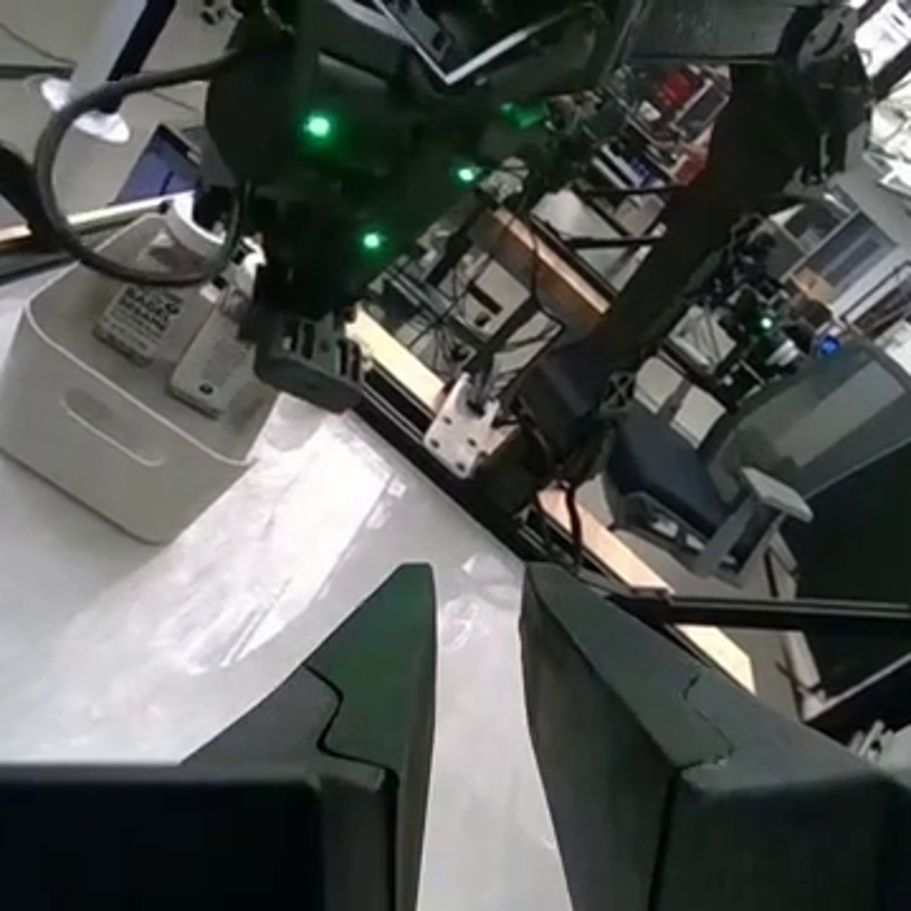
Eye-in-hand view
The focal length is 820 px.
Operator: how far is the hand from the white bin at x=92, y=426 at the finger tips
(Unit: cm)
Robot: Distance is 33.6 centimetres.
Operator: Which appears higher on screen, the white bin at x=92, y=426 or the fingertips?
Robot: In the shot, the white bin at x=92, y=426 appears higher than the fingertips.
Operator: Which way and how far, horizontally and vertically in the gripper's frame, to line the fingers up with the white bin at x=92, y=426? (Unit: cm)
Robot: Move 16.6 centimetres left and 6.4 centimetres down.
